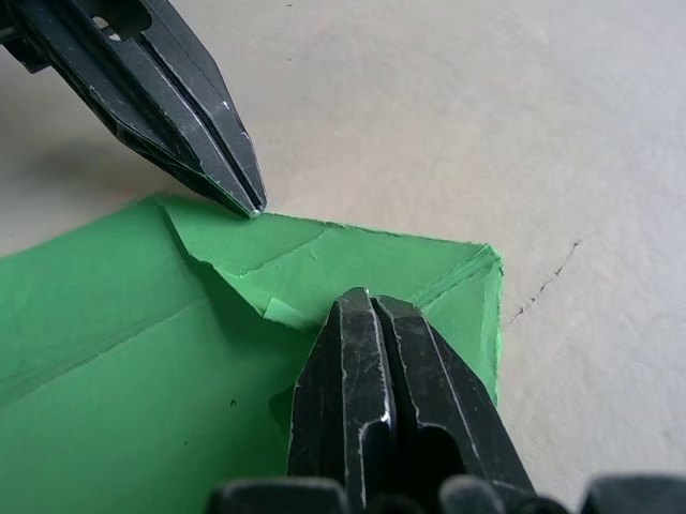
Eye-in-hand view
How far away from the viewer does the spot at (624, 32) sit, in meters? 0.161 meters
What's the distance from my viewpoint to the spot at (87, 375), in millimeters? 101 millimeters
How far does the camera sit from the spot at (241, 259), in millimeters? 116 millimeters
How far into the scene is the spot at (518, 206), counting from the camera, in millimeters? 123 millimeters
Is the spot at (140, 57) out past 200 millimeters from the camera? Nope
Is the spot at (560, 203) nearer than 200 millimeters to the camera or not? Yep
